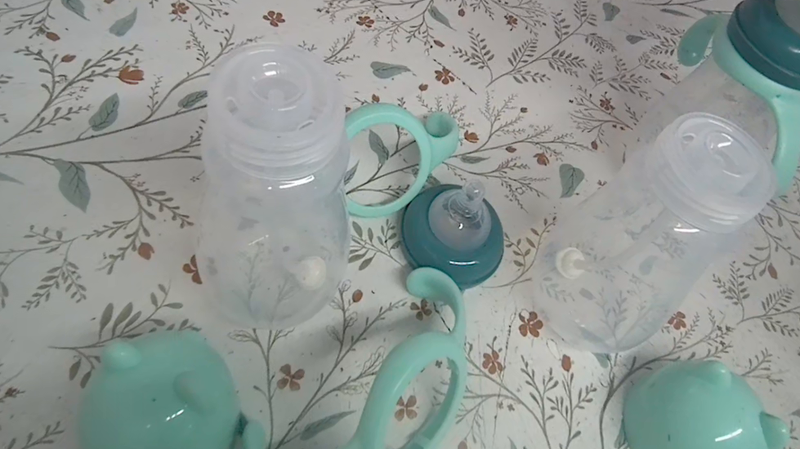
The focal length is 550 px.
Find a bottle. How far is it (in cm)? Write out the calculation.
Pixel: (629, 252)
Opposite edges: (554, 331), (748, 133)
Span in pixels = √((748 - 554)² + (331 - 133)²) = 277 px
True span ≈ 14.2 cm
Depth = focal length × true span / span in pixels = 550 × 14.2 / 277 = 28.2 cm
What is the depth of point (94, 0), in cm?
39.6
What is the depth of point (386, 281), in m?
0.325
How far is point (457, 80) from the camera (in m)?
0.433
